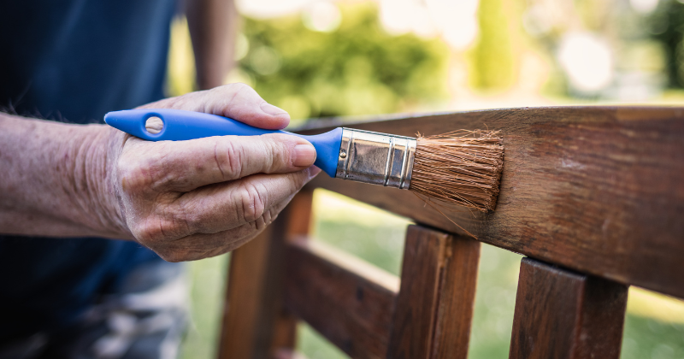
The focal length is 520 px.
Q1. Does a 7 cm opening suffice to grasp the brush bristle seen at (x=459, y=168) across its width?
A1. Yes.

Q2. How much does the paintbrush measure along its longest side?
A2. At full length, the paintbrush measures close to 22.3 cm.

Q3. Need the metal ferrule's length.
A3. Along its longest axis, the metal ferrule measures 4.2 cm.

